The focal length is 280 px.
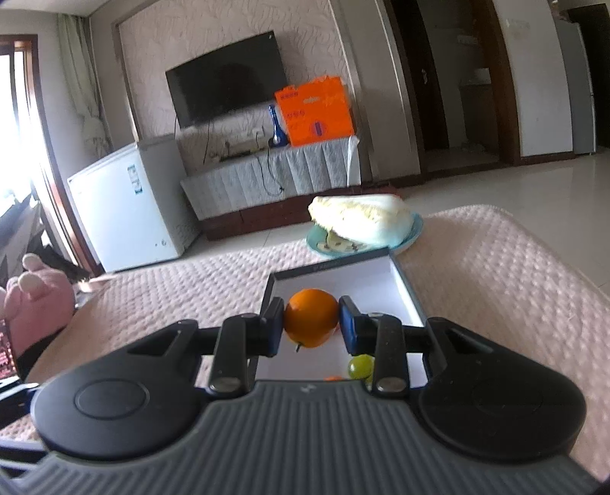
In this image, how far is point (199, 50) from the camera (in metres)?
1.792

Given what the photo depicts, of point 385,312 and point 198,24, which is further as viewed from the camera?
point 198,24

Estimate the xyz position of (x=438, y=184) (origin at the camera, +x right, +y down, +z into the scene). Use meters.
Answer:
(1.032, -0.396, 2.093)

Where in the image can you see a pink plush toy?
(34, 305)

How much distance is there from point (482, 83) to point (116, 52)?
3.606m

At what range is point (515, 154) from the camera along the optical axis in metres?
1.983

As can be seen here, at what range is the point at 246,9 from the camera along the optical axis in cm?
165.4

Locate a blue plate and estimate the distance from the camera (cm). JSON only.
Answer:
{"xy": [414, 232], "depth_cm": 43.7}

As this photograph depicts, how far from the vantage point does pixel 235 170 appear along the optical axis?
1797mm

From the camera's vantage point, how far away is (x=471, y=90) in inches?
99.38

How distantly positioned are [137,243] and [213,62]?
148.1 centimetres

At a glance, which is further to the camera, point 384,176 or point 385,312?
point 384,176

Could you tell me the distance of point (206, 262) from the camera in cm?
59.1

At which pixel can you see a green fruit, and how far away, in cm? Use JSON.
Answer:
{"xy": [360, 366], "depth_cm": 23.6}

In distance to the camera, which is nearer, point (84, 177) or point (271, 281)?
point (271, 281)

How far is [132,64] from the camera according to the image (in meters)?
1.818

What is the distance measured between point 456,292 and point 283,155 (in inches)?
61.27

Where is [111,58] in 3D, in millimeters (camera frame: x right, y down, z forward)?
(-1833, -1622, 1745)

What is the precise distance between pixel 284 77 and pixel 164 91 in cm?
105.8

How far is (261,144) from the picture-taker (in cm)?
211.2

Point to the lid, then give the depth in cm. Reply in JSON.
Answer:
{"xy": [404, 289], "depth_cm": 32.5}
